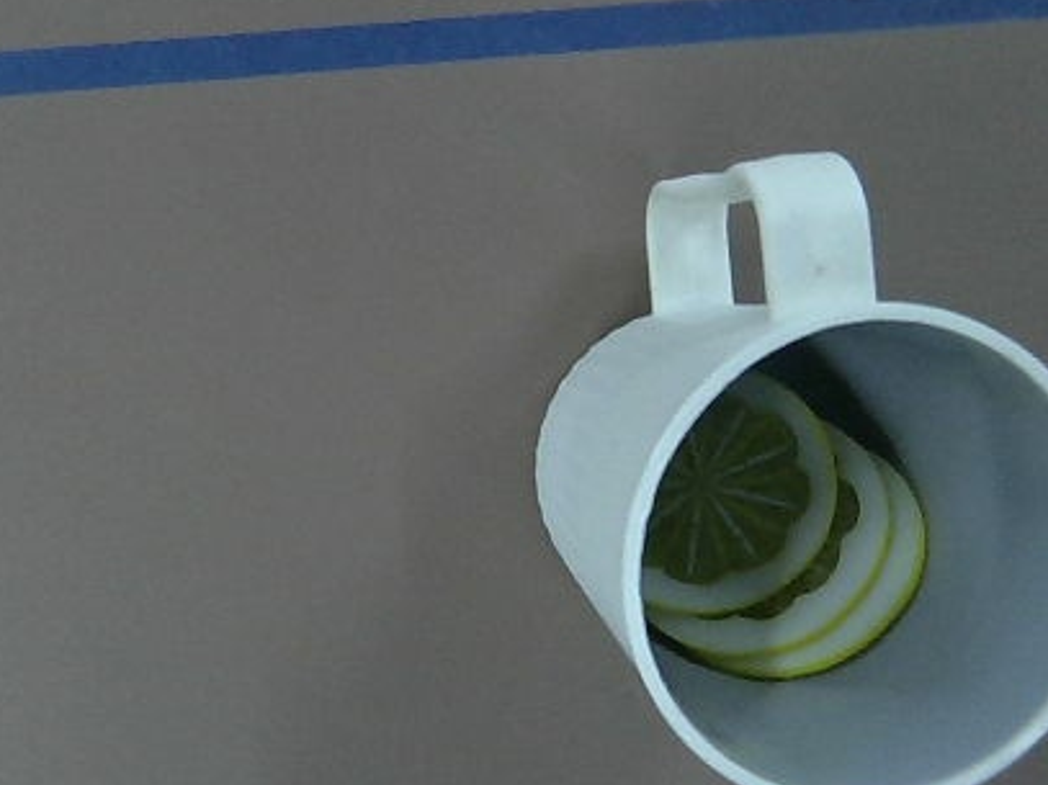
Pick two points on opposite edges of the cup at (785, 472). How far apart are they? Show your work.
Real size ≈ 11.0 cm
Edge pixels: (636, 320), (1041, 734)
Size in pixels = sqrt((1041 - 636)^2 + (734 - 320)^2) = 579 px
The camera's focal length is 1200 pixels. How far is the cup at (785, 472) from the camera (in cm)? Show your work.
Depth = focal length * real size / size in pixels = 1200 * 11.0 / 579 = 22.8 cm
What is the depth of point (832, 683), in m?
0.240
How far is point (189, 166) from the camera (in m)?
0.277
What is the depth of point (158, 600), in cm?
28.7
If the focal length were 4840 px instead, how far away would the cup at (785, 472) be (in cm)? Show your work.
Depth = focal length * real size / size in pixels = 4840 * 11.0 / 579 = 92.0 cm
